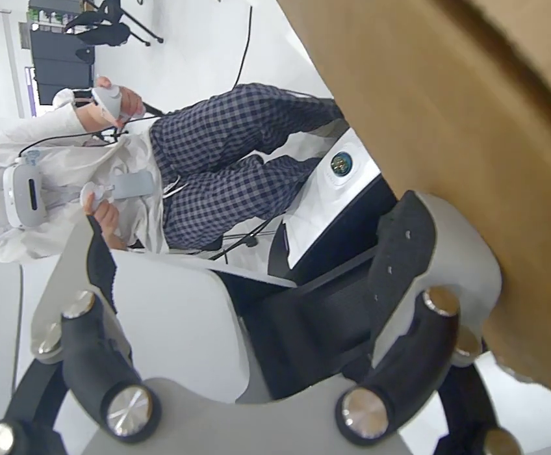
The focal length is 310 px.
true distance point (198, 38) to point (337, 190): 1815 mm
point (159, 342) depth (from camera): 273 mm
larger camera distance point (186, 277) or point (6, 424): Point (186, 277)
